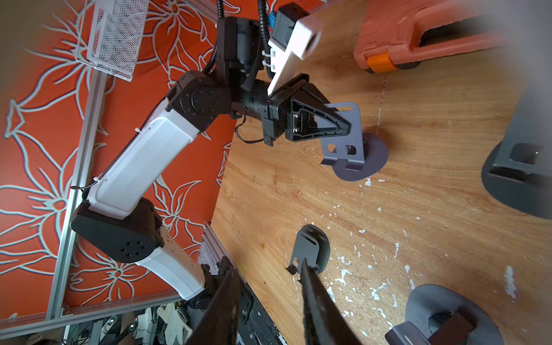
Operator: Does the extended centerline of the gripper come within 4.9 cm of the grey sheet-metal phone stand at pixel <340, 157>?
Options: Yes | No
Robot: No
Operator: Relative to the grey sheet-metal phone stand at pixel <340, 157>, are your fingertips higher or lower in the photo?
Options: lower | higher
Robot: lower
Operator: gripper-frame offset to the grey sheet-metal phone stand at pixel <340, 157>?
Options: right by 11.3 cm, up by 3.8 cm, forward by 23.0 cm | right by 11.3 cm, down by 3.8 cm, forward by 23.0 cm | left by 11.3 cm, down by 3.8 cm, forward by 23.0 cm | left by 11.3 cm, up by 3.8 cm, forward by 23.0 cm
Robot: right by 11.3 cm, down by 3.8 cm, forward by 23.0 cm
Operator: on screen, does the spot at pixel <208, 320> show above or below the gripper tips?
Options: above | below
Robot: below
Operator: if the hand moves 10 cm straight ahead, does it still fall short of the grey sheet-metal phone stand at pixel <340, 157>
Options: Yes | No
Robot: Yes
